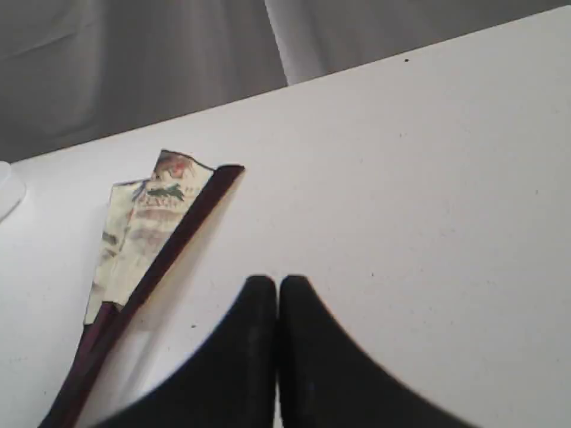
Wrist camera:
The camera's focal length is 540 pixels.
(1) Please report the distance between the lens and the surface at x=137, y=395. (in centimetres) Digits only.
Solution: 36.1
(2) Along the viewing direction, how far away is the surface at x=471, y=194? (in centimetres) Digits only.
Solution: 40.7
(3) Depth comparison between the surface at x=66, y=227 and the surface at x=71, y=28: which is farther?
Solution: surface at x=71, y=28
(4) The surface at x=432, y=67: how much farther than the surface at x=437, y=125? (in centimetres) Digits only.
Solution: 9.1
